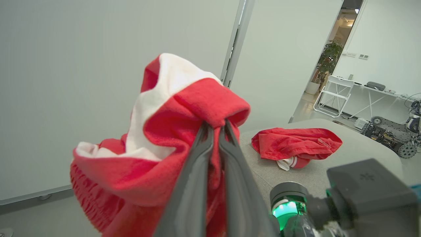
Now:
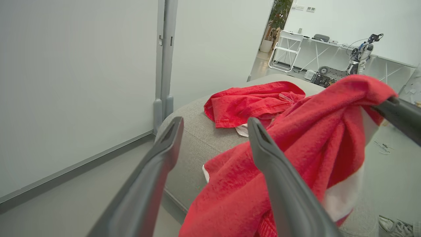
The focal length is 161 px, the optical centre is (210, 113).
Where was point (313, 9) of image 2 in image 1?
[366, 56]
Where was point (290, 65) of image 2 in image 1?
[338, 111]
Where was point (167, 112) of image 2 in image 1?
hidden
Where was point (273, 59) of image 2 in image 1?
[319, 102]
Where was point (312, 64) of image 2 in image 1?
[364, 112]
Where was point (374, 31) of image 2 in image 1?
out of view
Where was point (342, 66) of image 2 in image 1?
[400, 118]
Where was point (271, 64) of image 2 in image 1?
[316, 106]
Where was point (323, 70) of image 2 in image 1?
[377, 120]
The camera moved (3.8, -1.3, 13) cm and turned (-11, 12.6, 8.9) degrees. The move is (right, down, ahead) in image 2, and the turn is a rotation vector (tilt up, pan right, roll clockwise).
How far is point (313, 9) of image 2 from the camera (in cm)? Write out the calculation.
In image 1: (366, 56)
Lens distortion: too large to triangulate
Estimated depth ≈ 302.5 cm
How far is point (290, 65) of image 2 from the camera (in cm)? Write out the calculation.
In image 1: (338, 111)
Lens distortion: small
With the camera's turn undone = (338, 111) rotated by (11, -12.6, -8.9) degrees = (287, 67)
Disparity in x = 287 − 290 = -3 px, too small to triangulate
Estimated depth ≈ 348.1 cm
